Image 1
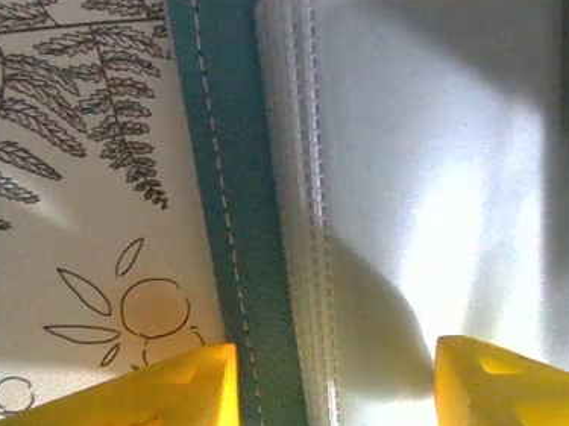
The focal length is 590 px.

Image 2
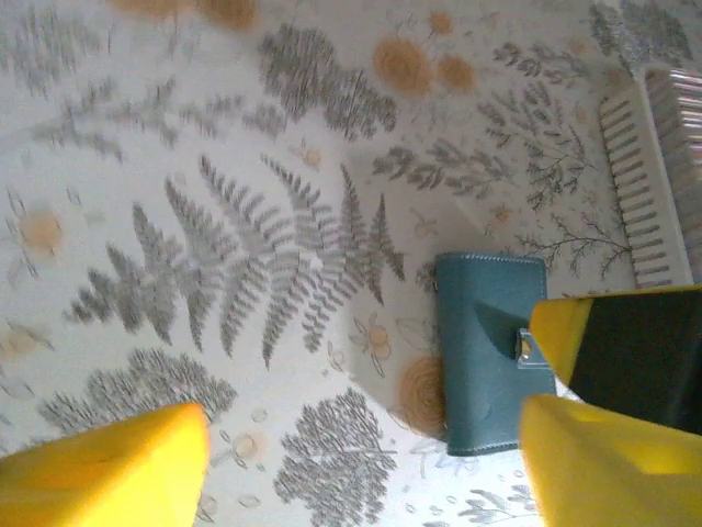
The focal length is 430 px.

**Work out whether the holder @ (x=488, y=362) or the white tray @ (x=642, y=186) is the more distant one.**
white tray

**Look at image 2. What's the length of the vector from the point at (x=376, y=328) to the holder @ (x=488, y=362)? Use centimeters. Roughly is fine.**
6

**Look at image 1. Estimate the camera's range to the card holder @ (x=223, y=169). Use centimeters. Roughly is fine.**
9

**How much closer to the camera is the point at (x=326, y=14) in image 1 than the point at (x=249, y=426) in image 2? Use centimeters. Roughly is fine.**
11

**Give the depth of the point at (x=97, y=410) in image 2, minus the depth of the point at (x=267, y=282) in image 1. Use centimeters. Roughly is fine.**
7

